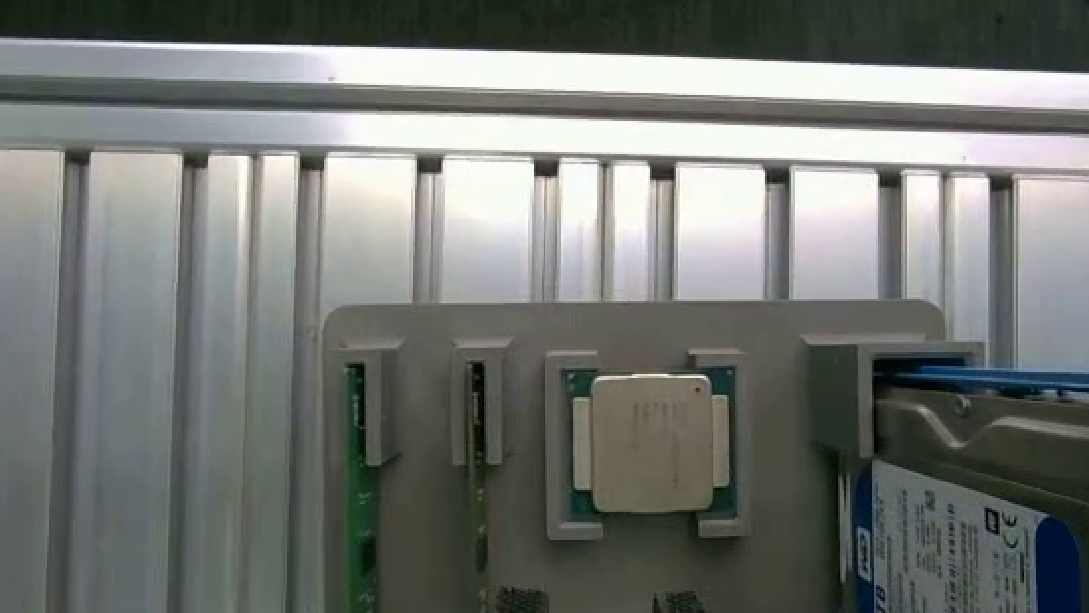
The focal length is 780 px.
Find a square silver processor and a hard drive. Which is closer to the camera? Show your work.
Square silver processor: pixel (651, 418), depth ≈ 24.3 cm
Hard drive: pixel (1020, 532), depth ≈ 15.7 cm
Compare the depths: 15.7 < 24.3
Closer to the camera: hard drive
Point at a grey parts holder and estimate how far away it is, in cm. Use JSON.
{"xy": [769, 580], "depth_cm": 25.6}
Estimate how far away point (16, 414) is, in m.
0.257
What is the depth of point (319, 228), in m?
0.265
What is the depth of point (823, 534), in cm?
25.7
